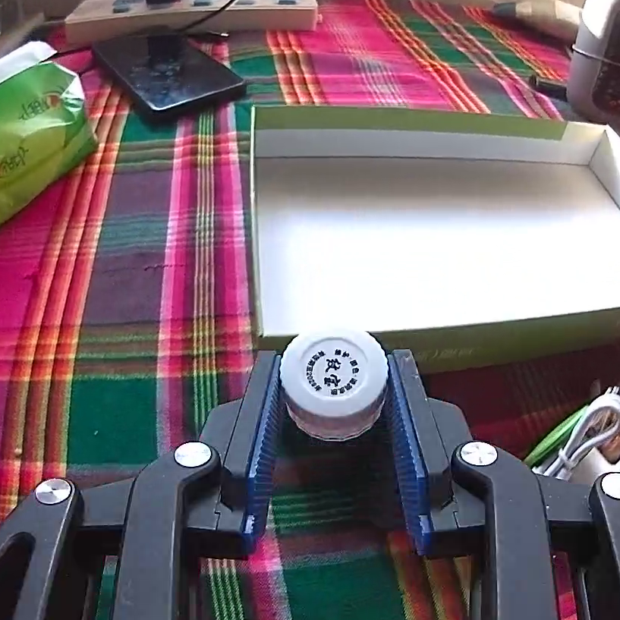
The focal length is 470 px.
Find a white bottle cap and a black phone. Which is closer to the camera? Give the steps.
White bottle cap: at (335, 372), depth: about 11.1 cm
Black phone: at (171, 80), depth: about 31.1 cm
Compare the depths: 11.1 < 31.1
Closer to the camera: white bottle cap
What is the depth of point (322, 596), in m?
0.12
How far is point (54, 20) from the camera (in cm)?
44.8
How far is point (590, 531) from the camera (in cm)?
6.1
